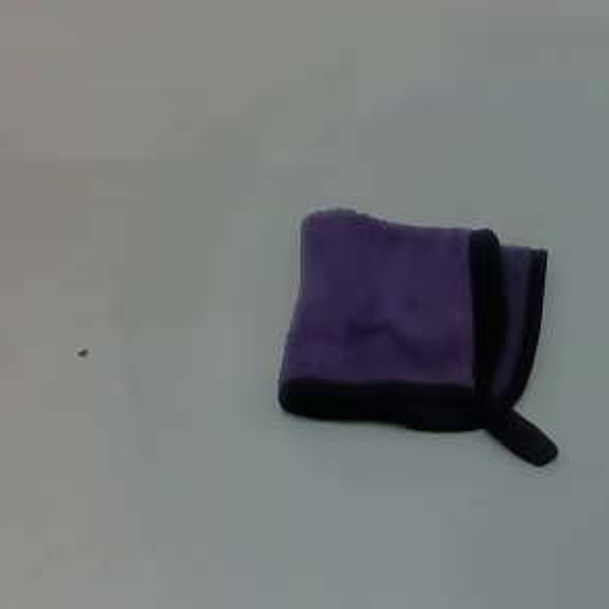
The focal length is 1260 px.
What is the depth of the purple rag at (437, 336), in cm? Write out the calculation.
Actual span ≈ 11.2 cm
Endpoints: (294, 316), (534, 351)
Span in pixels = √((534 − 294)² + (351 − 316)²) = 243 px
Depth = focal length × actual span / span in pixels = 1260 × 11.2 / 243 = 58.1 cm
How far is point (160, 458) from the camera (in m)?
0.556
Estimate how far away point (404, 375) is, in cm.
56.6
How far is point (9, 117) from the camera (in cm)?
66.7
